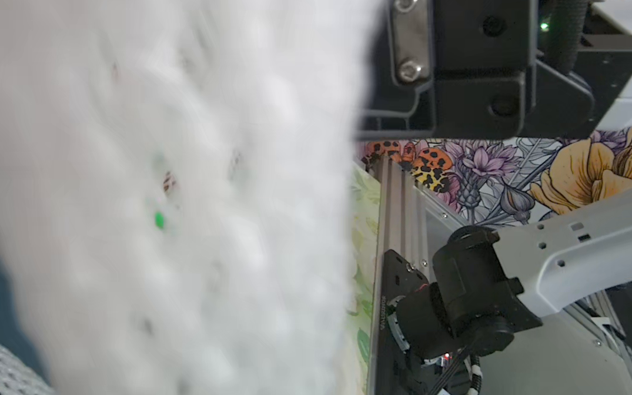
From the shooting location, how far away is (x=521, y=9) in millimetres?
142

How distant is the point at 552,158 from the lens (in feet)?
2.358

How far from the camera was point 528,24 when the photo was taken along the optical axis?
14.4 cm

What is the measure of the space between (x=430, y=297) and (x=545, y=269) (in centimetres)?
11.2

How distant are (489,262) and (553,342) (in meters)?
0.410

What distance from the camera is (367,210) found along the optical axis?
0.628 meters

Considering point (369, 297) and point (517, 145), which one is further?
point (517, 145)

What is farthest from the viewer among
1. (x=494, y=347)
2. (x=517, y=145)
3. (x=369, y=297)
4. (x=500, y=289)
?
(x=517, y=145)

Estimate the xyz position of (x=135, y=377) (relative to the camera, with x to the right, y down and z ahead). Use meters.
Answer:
(-0.026, 0.024, 0.056)

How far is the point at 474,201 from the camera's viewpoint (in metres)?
0.789

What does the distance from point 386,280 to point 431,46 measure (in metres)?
0.438

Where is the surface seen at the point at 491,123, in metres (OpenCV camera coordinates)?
(0.060, -0.026, 0.158)

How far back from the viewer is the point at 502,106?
0.157m

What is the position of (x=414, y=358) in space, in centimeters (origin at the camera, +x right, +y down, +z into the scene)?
(9.7, 15.8, 50.0)

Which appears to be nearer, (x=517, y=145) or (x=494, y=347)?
(x=494, y=347)

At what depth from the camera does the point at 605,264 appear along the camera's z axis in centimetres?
40.3

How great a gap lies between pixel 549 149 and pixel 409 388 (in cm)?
43.6

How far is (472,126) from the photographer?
0.159m

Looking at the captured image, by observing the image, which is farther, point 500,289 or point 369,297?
point 369,297

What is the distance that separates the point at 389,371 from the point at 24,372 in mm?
358

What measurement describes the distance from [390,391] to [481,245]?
166 millimetres

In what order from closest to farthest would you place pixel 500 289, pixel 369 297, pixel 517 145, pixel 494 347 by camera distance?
pixel 500 289
pixel 494 347
pixel 369 297
pixel 517 145

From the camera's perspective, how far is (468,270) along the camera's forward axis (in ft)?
1.455
